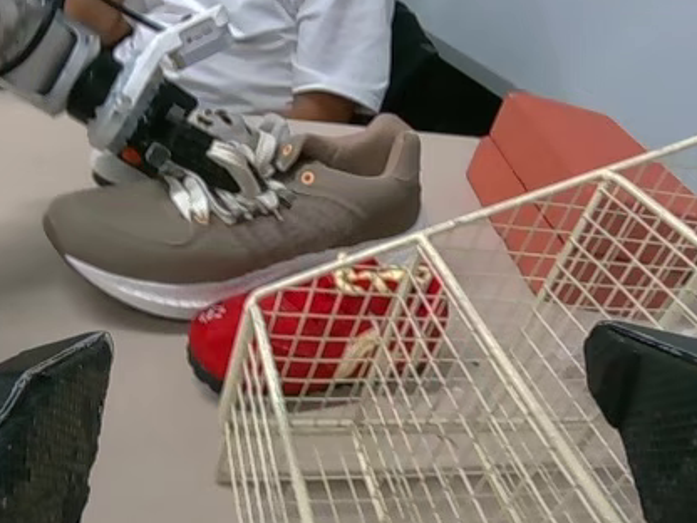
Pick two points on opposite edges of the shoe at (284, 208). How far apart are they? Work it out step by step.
Real span ~ 23.2 cm
Opposite edges: (78, 273), (420, 166)
Apparent span = sqrt((420 - 78)**2 + (273 - 166)**2) = 358 px
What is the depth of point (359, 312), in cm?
33.3
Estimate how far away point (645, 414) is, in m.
0.084
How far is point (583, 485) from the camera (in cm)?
15.9
